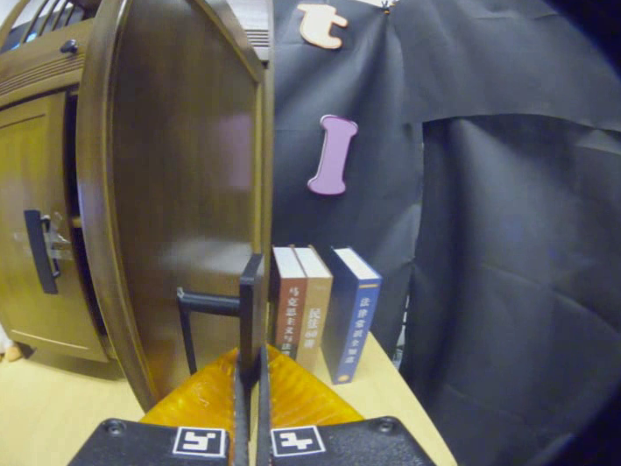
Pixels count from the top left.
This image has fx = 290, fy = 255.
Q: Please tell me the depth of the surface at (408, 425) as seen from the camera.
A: Looks like 36.5 cm.
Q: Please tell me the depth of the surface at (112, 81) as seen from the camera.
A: Looks like 6.1 cm.
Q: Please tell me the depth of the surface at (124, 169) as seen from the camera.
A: Looks like 7.9 cm.
